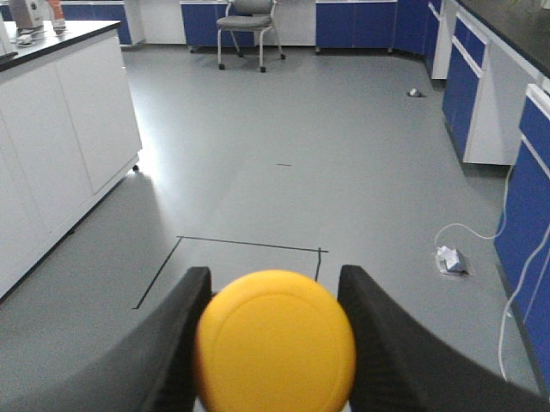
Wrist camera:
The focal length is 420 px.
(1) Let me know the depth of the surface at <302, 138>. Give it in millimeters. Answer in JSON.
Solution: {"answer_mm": 2710}
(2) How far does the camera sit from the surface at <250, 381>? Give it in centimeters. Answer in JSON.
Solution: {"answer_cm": 8.4}
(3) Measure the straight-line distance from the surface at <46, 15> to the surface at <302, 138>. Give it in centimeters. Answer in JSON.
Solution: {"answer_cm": 154.6}
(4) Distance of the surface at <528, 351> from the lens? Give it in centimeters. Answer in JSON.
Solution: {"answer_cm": 129.6}
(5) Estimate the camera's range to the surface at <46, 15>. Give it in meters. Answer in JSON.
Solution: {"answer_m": 2.198}
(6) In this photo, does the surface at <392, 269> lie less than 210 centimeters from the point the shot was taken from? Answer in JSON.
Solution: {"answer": true}
